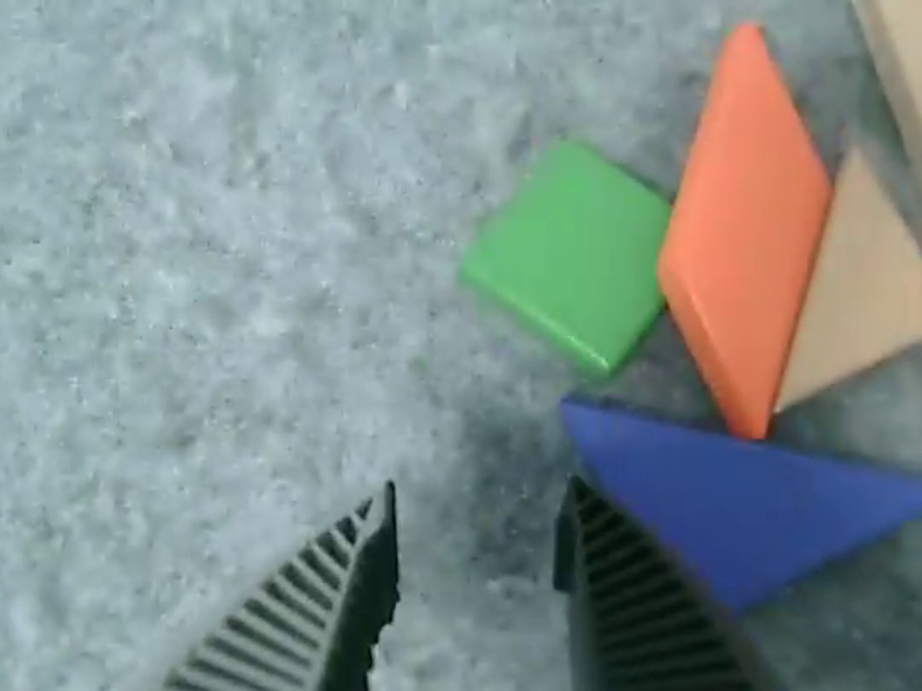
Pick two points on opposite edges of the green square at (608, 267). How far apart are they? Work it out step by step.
Physical size ≈ 3.2 cm
Edge pixels: (513, 197), (662, 307)
Apparent size = √((662 − 513)² + (307 − 197)²) = 185 px
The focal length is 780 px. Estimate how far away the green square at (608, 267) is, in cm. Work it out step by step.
Depth = focal length × physical size / apparent size = 780 × 3.2 / 185 = 13.5 cm
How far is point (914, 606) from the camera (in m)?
0.12
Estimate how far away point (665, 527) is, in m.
0.12
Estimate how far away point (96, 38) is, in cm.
17.9
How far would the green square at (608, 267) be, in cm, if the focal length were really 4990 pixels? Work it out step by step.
Depth = focal length × physical size / apparent size = 4990 × 3.2 / 185 = 86.3 cm
